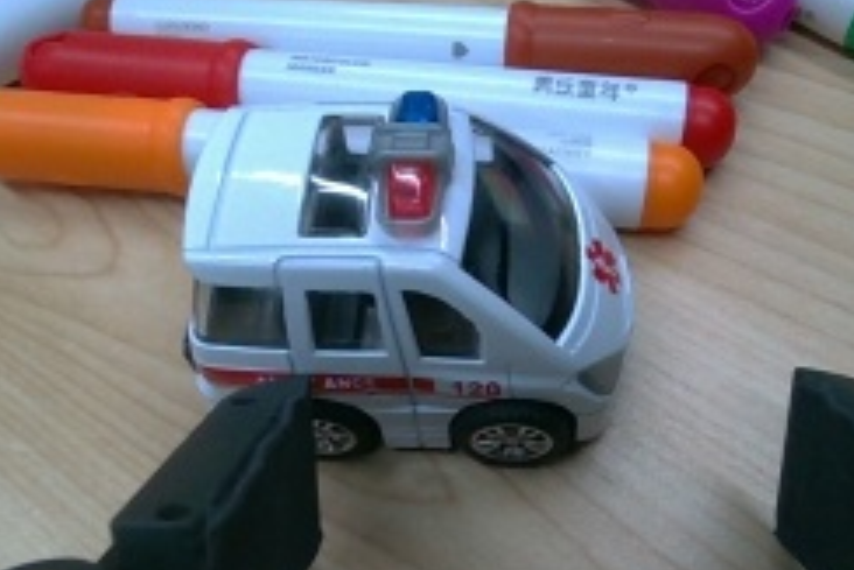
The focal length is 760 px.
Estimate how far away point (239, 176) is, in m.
0.10
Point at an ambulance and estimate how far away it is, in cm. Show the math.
Pixel: (407, 257)
Opposite edges: (194, 278), (628, 278)
Span in the image = 628 - 194 = 434 px
True span ≈ 5.3 cm
Distance from the camera = focal length · true span / span in the image = 760 · 5.3 / 434 = 9.3 cm
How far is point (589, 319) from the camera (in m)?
0.10
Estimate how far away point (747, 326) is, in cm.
12.6
